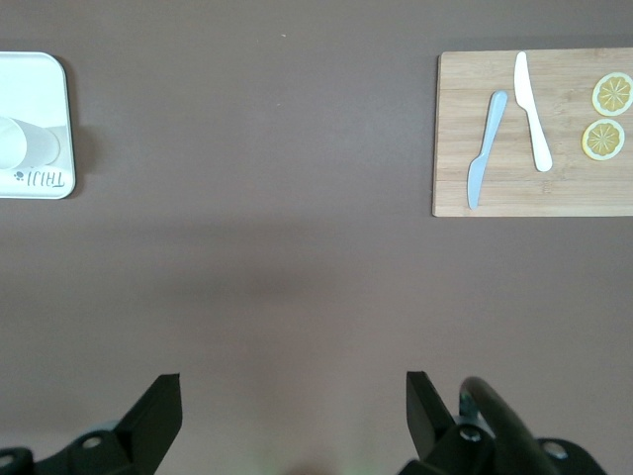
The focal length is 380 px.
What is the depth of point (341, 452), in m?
0.682
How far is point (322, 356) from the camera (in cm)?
65.0
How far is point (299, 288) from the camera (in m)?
0.631
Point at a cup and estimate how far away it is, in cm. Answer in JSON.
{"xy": [25, 143], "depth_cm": 54.7}
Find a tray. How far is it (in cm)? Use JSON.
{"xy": [40, 80], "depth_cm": 58.3}
